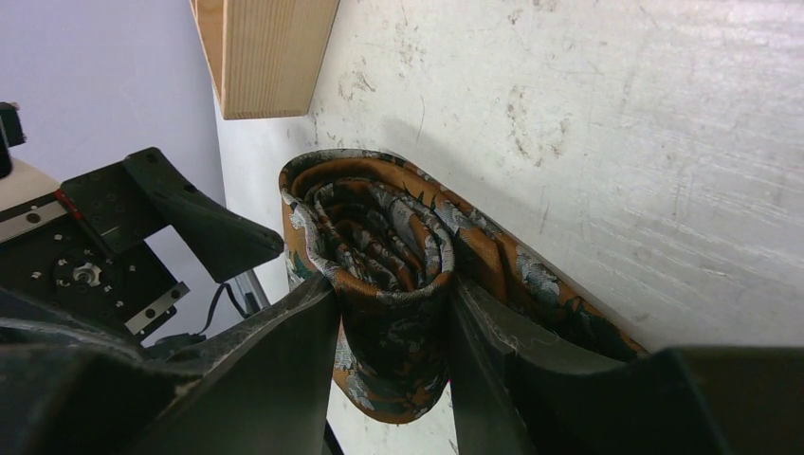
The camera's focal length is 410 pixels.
What is the remaining forward travel for the fingers to reach the brown-rust speckled fabric necktie at column 383, row 229? Give it in cm. Roughly is fine. Answer in JSON.
Answer:
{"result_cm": 2}
